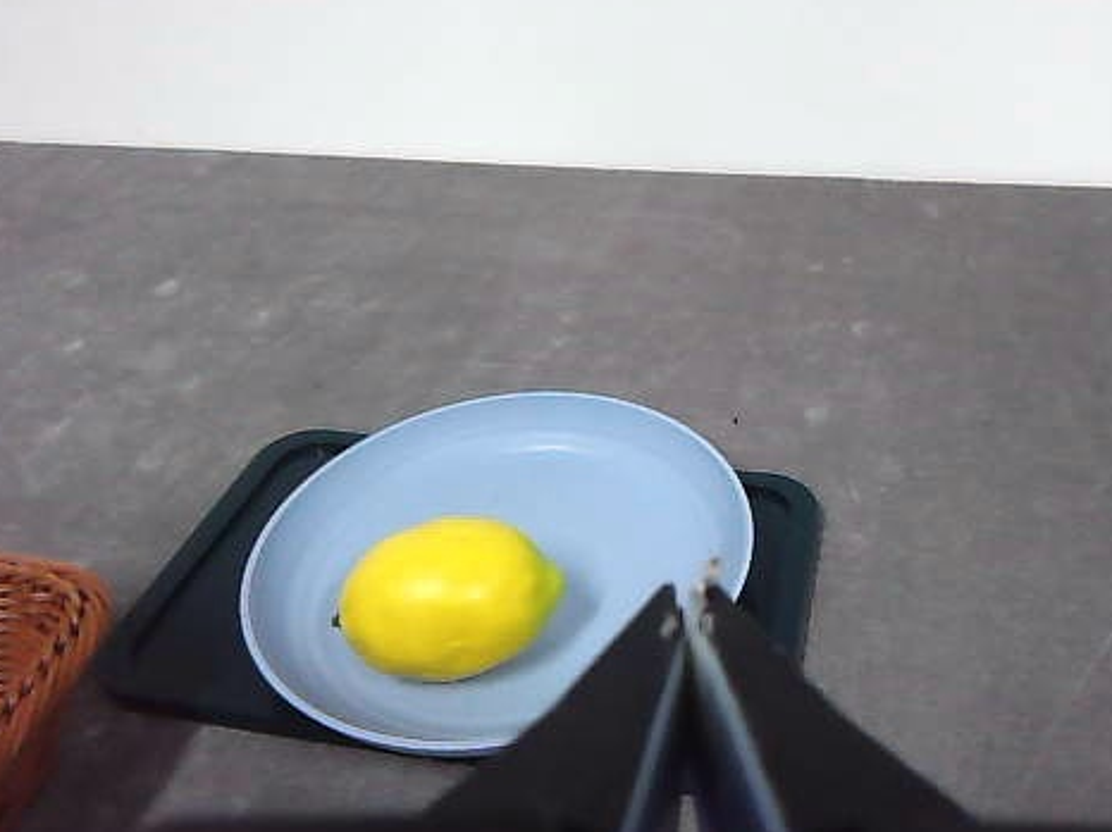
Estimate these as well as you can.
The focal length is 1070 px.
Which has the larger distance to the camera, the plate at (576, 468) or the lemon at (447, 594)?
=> the plate
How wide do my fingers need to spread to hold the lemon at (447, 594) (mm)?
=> 74 millimetres
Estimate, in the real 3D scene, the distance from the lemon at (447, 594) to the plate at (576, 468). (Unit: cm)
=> 12.8 centimetres
